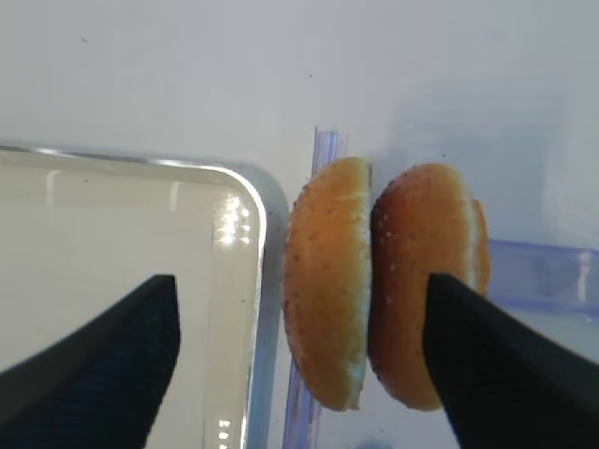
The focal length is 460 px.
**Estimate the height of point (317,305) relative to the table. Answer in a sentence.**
Its height is 109 millimetres.

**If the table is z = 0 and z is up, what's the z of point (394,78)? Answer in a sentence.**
It's 0 millimetres up.

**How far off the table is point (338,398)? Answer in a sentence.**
It's 100 millimetres up.

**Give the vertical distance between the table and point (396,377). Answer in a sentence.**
It's 84 millimetres up.

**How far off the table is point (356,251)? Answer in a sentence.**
It's 109 millimetres up.

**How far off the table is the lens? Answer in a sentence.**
It's 241 millimetres up.

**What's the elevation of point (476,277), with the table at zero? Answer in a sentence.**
It's 95 millimetres up.

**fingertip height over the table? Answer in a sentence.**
The drop is 121 millimetres.

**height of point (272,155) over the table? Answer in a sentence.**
It's 0 millimetres up.

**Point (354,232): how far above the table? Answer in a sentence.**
Its height is 106 millimetres.

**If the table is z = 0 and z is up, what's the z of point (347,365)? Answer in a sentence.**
It's 110 millimetres up.

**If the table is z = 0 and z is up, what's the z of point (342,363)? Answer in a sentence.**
Its height is 110 millimetres.

